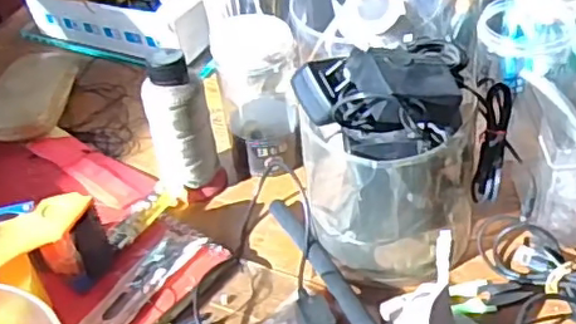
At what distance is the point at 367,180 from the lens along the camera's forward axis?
449 millimetres

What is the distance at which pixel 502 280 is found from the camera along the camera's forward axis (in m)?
0.506

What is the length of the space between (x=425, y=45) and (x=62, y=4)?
44.9 cm

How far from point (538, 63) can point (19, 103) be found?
0.451 meters

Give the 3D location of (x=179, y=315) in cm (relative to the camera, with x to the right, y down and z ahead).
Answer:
(-7.6, 10.9, 50.0)

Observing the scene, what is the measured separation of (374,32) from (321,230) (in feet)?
0.513

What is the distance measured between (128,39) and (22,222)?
311 mm

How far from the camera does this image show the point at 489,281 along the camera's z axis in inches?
19.95

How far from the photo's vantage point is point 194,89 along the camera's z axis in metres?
0.558

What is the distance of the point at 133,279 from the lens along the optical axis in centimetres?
51.7

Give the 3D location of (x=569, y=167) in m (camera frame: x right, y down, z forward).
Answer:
(0.206, 0.005, 0.514)

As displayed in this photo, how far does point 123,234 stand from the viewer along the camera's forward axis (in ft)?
1.806

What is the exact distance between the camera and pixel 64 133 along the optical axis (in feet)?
2.277

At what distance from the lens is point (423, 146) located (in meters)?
0.442

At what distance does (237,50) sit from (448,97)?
0.295 m

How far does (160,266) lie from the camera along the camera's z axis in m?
0.525

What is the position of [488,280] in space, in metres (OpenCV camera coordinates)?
(0.146, 0.087, 0.507)
